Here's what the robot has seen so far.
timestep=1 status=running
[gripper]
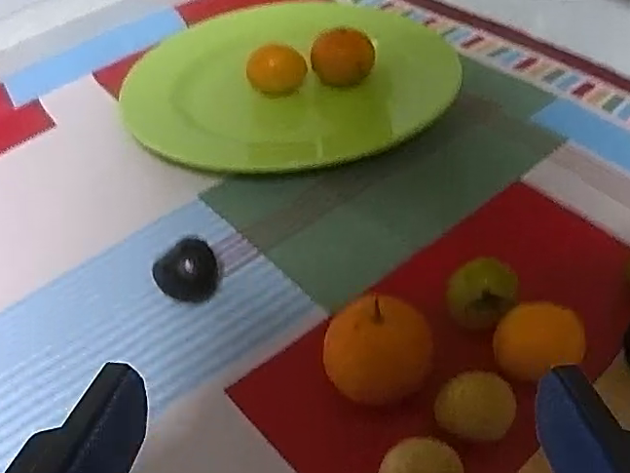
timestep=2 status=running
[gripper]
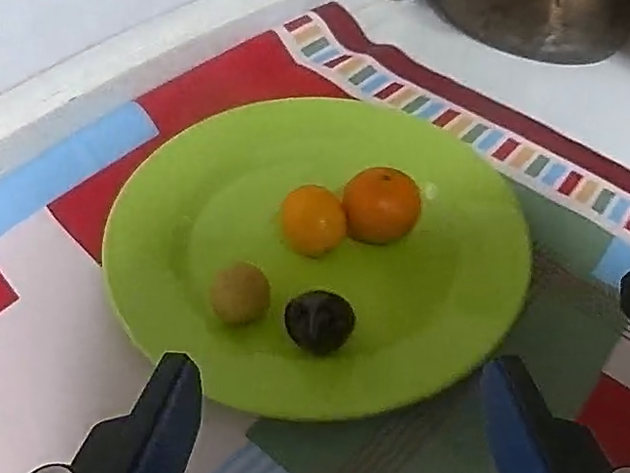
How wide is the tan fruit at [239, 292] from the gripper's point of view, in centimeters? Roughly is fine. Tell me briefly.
3 centimeters
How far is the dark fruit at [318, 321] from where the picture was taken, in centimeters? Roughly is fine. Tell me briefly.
The dark fruit at [318, 321] sits about 25 centimeters away.
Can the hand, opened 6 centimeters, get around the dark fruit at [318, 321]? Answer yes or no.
yes
